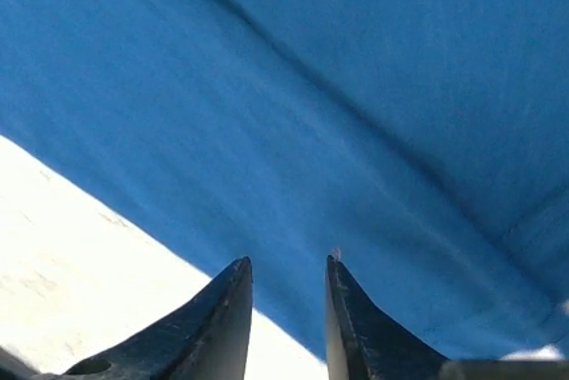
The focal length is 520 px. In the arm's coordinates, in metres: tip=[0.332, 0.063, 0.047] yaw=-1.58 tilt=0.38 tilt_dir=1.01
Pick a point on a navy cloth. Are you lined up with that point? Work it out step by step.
Navy cloth: at (455, 89)
Spot straight below the gripper: (320, 206)
Error right in the picture ~ 0.036 m
Error up in the picture ~ 0.048 m
Picture right, in the arm's axes = (cos(yaw), sin(yaw)) = (cos(-1.58), sin(-1.58)) = (-0.009, -1.000)
Picture up, in the arm's axes = (-sin(yaw), cos(yaw)) = (1.000, -0.009)
Move = error right * picture right + error up * picture up = 0.036 * (-0.009, -1.000) + 0.048 * (1.000, -0.009) = (0.048, -0.036) m
New position = tip + move = (0.332, 0.063) + (0.048, -0.036) = (0.380, 0.027) m
Distance to move = sqrt(0.048**2 + (-0.036)**2) = 0.060 m
Lined up (within 0.02 m)? 0.060 >= 0.02, so no
